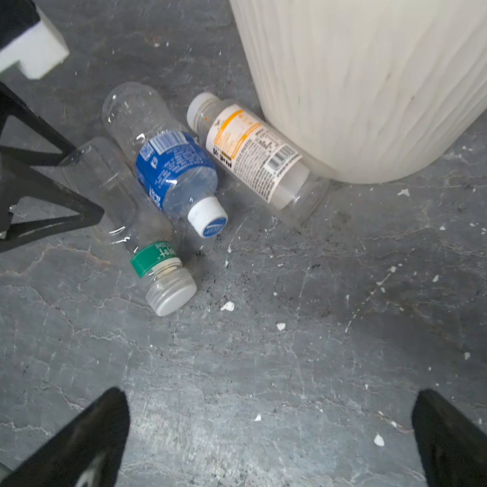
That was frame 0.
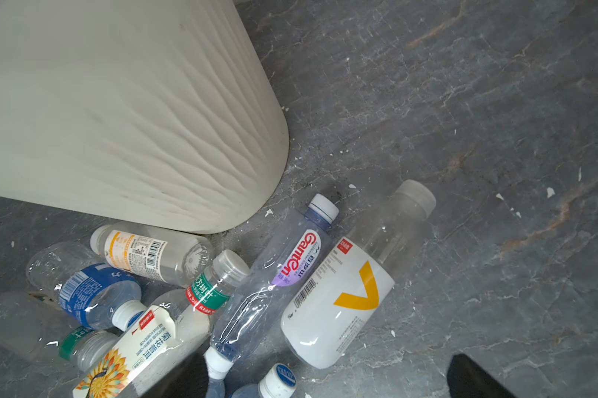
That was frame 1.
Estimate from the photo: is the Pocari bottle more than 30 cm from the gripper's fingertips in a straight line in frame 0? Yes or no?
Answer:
No
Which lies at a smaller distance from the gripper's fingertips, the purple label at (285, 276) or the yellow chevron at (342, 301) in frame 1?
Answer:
The yellow chevron
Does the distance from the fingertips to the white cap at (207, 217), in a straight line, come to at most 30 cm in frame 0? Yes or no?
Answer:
Yes
